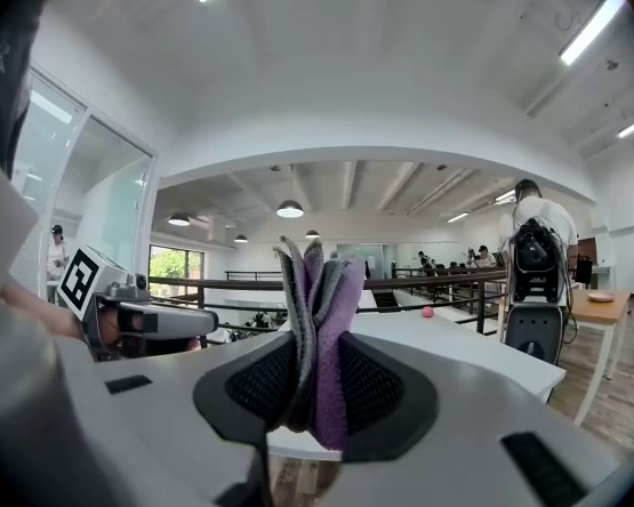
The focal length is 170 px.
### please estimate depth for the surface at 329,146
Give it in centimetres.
About 141.4 centimetres.

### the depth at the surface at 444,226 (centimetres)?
About 558.1 centimetres.

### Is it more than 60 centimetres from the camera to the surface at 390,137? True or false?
True.

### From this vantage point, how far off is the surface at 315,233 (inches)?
About 240.5 inches.

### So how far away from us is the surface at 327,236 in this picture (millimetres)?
About 6062 millimetres.

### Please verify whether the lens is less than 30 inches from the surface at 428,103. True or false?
False.

